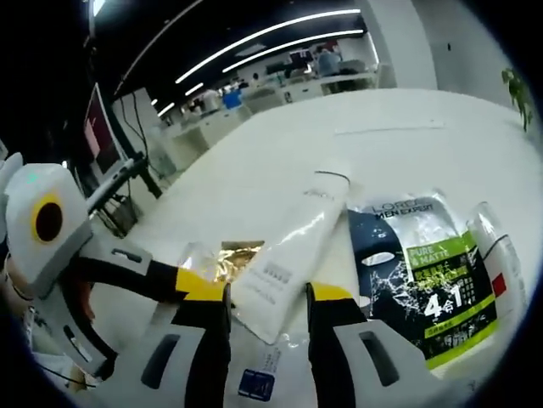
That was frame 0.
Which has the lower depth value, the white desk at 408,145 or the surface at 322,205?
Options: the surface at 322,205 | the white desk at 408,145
the surface at 322,205

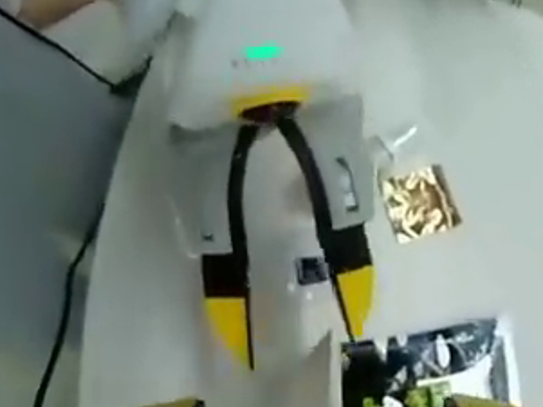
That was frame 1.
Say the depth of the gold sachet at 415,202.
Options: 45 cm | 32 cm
32 cm

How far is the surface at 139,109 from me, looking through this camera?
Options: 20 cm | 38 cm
38 cm

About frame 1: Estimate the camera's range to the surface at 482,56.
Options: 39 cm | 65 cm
39 cm

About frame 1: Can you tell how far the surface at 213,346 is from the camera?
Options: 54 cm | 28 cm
28 cm

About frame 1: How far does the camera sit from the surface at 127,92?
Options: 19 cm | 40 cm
40 cm

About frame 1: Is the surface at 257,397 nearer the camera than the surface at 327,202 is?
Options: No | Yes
No

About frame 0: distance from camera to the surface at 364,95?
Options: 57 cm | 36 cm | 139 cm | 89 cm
57 cm

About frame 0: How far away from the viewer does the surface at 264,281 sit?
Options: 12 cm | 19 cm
12 cm

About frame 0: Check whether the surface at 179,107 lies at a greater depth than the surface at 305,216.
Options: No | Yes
Yes

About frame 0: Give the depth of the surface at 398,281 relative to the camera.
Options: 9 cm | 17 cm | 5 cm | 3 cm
9 cm

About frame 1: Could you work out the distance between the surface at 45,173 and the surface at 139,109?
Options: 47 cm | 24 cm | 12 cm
12 cm

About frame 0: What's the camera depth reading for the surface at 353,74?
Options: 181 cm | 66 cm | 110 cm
181 cm

